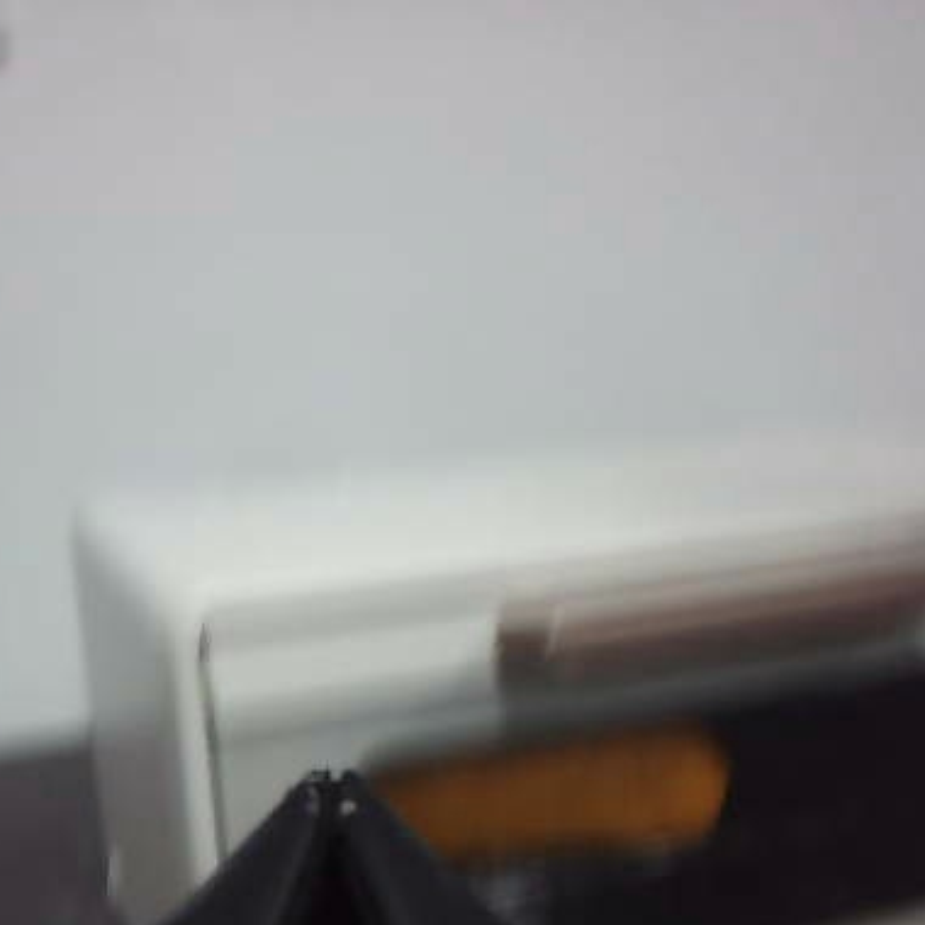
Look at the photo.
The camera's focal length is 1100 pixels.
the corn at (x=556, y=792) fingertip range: 18.3 centimetres
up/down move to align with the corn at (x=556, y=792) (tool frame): down: 8.4 centimetres
